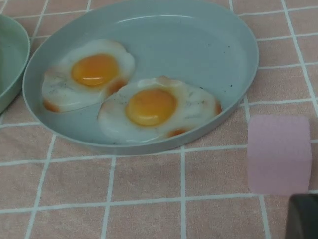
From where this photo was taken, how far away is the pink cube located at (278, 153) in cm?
Roughly 25.6 centimeters.
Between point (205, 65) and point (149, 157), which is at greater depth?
Point (205, 65).
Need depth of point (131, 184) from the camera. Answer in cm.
Roughly 29.7 centimeters.
